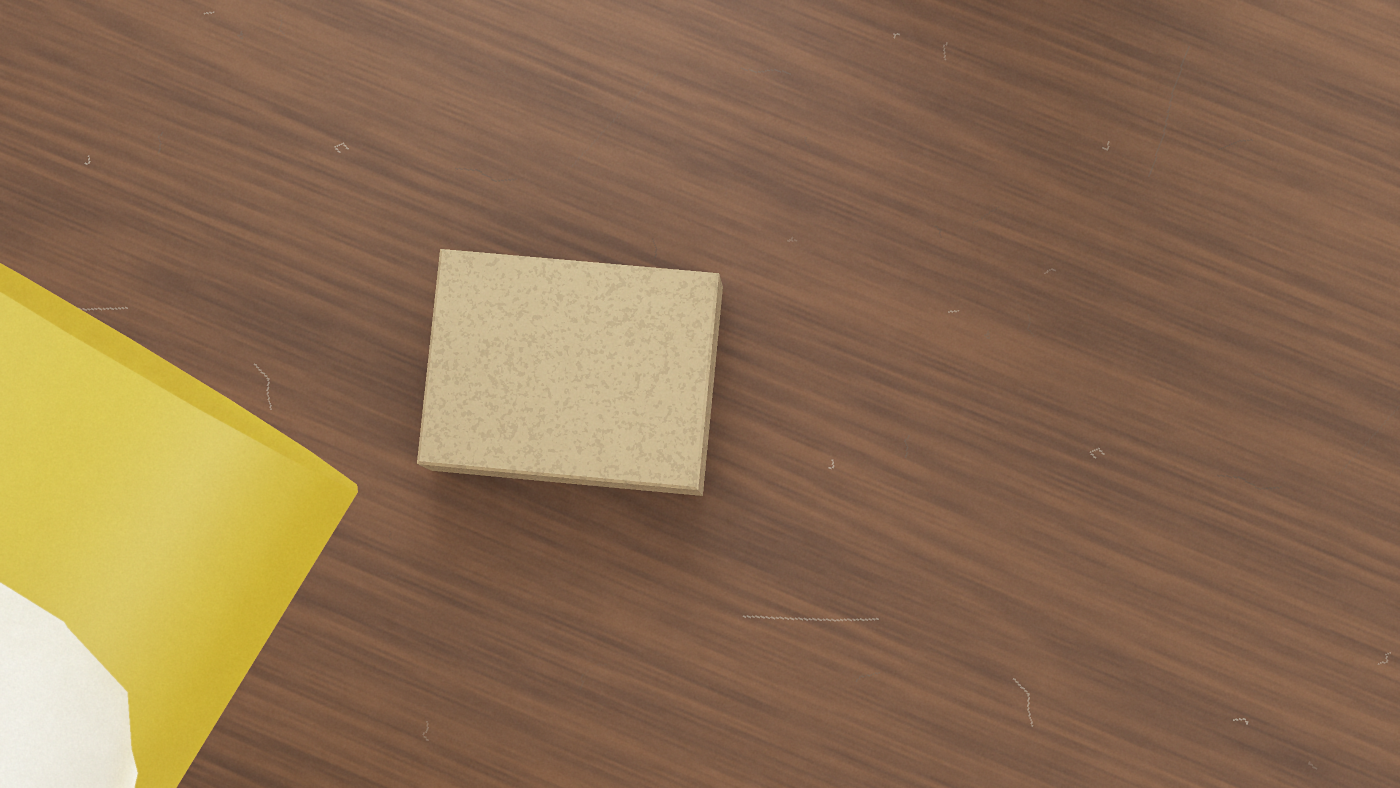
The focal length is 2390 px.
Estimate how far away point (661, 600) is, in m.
0.665
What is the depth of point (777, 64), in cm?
67.9
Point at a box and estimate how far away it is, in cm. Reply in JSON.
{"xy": [571, 372], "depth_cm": 64.6}
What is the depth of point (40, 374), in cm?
37.0
